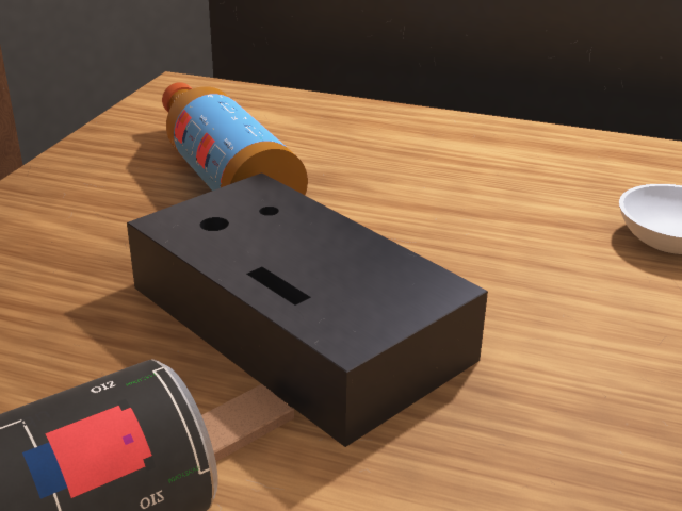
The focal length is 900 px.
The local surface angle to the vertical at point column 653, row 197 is 28°.
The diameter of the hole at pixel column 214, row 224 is 18 mm.
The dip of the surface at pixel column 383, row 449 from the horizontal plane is 0°.
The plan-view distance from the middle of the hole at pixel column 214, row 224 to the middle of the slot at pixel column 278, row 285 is 82 mm.
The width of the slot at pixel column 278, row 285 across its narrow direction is 12 mm.
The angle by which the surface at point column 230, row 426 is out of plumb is 90°.
